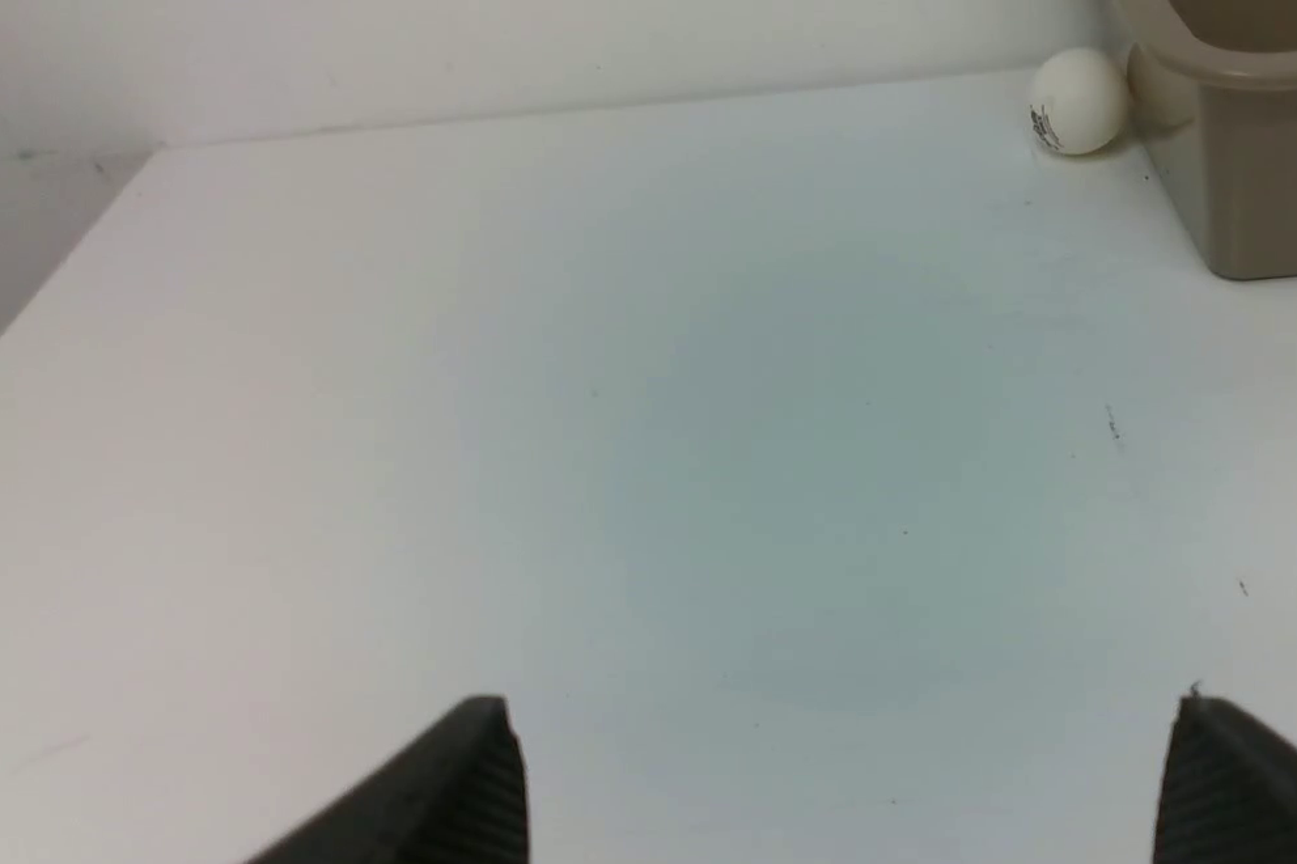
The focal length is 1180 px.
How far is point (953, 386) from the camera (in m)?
0.387
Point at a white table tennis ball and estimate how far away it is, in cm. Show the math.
Location: (1079, 89)
Opposite edges: (1029, 101), (1127, 101)
Size in the image = 1127 - 1029 = 98 px
Actual size: about 3.8 cm
Distance = focal length * actual size / size in the image = 1180 * 3.8 / 98 = 45.8 cm
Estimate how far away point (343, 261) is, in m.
0.480
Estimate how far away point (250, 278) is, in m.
0.477
